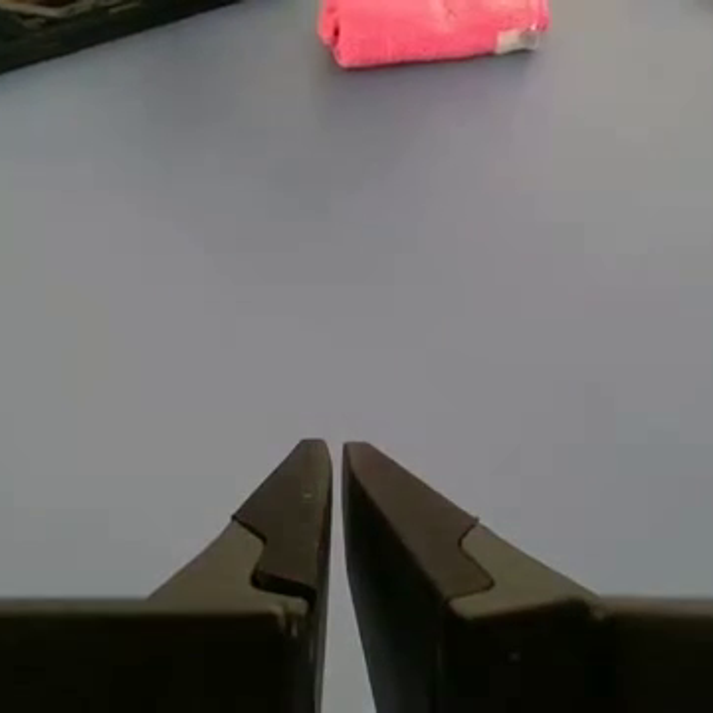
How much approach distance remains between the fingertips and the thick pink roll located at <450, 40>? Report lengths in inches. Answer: about 16.2 in
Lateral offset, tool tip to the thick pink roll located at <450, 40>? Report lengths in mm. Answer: 116 mm to the right
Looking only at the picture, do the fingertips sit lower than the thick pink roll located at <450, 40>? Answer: yes
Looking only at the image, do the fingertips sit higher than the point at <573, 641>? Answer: yes
